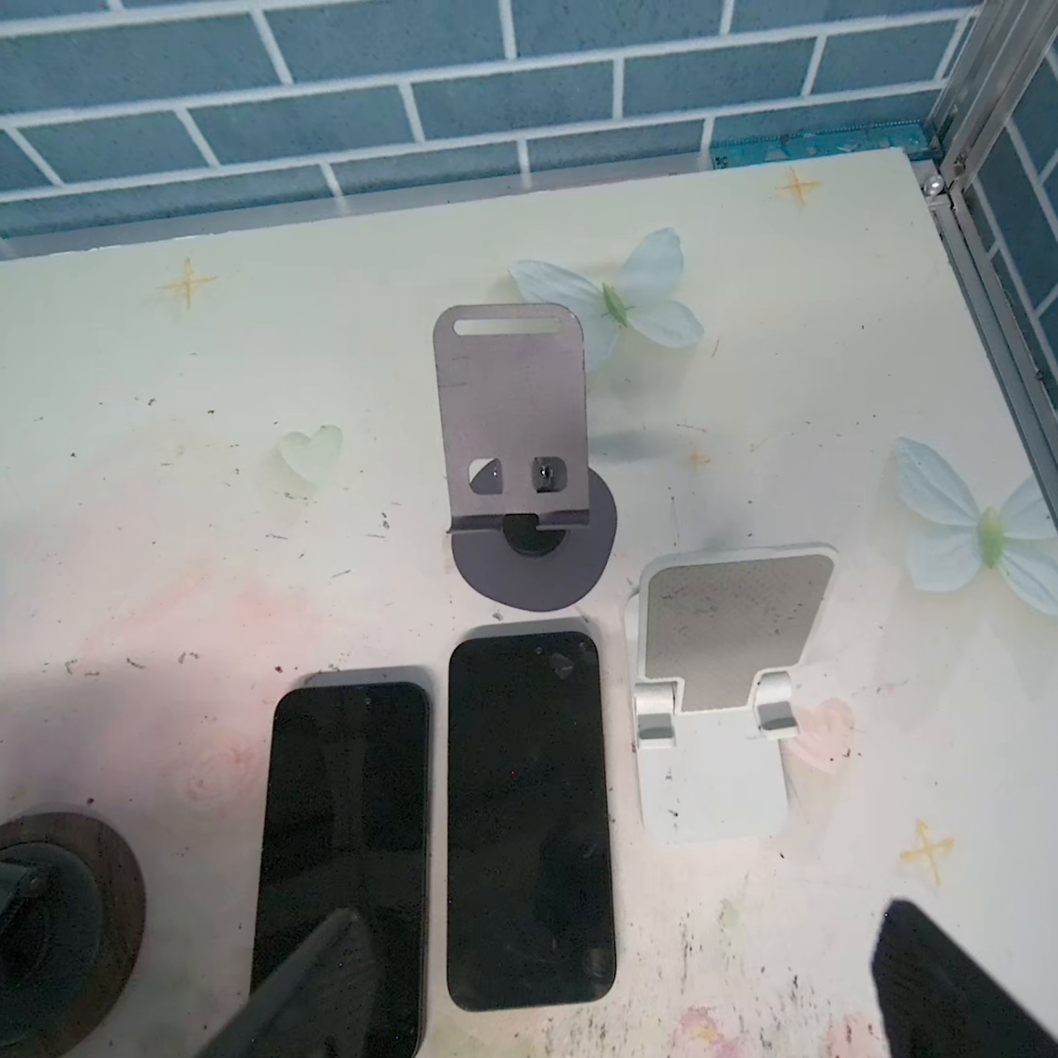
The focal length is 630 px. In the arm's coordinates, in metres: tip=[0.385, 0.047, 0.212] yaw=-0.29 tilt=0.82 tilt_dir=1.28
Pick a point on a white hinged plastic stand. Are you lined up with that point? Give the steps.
White hinged plastic stand: pixel (729, 693)
Where the gripper would land if lowered straight down: (605, 864)
Gap right in the image ≈ 0.051 m
Gap up in the image ≈ 0.064 m
Image right, in the arm's axes = (cos(yaw), sin(yaw)) = (cos(-0.29), sin(-0.29)) = (0.958, -0.286)
Image up, in the arm's axes = (-sin(yaw), cos(yaw)) = (0.286, 0.958)
Move = gap right × image right + gap up × image up = 0.051 × (0.958, -0.286) + 0.064 × (0.286, 0.958) = (0.067, 0.047) m
New position = tip + move = (0.385, 0.047) + (0.067, 0.047) = (0.452, 0.094) m
Length of the move = √(0.067² + 0.047²) = 0.082 m
Lined up (within 0.02 m)? 0.082 ≥ 0.02, so no
